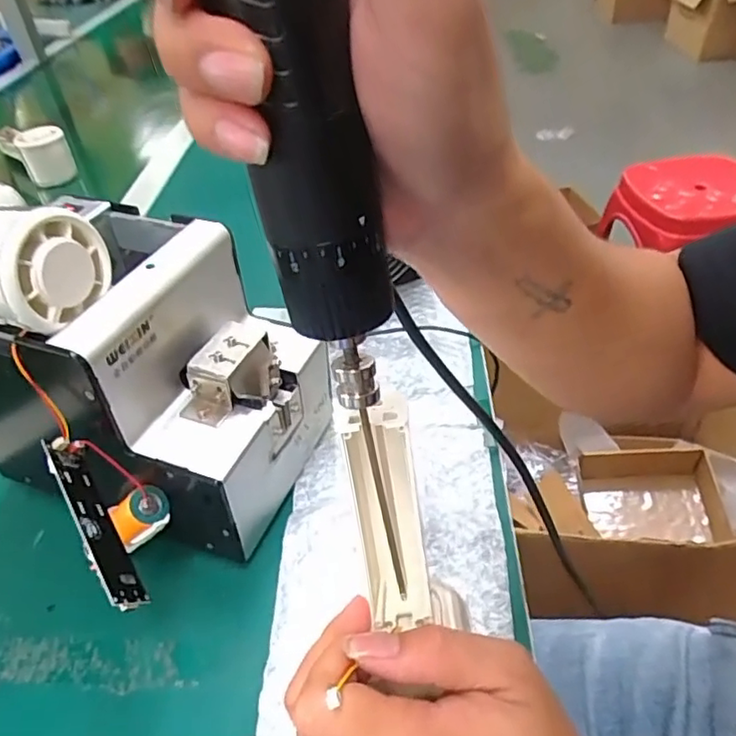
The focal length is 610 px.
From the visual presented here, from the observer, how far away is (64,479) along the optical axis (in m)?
0.28

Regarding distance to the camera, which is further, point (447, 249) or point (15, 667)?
point (15, 667)

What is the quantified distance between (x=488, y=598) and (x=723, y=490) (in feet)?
2.48

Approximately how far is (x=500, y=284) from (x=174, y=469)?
0.19 meters

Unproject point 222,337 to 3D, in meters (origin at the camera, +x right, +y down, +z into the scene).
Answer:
(-0.082, -0.017, 0.340)

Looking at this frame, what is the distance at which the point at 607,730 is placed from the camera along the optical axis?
407mm

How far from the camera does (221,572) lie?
344mm

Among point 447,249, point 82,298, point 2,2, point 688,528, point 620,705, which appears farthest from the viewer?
point 2,2

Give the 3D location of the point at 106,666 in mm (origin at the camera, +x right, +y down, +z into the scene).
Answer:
(-134, 153, 310)

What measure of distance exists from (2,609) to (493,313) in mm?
313

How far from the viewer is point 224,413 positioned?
331mm

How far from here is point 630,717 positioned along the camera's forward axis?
408 mm

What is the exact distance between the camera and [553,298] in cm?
23.4

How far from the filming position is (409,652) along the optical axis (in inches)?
8.62

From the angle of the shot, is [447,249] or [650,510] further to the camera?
[650,510]

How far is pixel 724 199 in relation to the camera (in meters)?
1.12

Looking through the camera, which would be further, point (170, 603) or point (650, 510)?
point (650, 510)

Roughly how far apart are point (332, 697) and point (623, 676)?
323 millimetres

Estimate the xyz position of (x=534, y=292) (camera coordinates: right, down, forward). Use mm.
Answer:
(63, -28, 228)

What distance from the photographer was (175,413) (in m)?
0.33

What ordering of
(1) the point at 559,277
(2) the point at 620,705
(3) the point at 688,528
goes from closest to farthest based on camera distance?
(1) the point at 559,277, (2) the point at 620,705, (3) the point at 688,528

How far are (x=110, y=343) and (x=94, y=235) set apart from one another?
2.23 inches

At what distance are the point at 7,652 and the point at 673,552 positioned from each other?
625mm
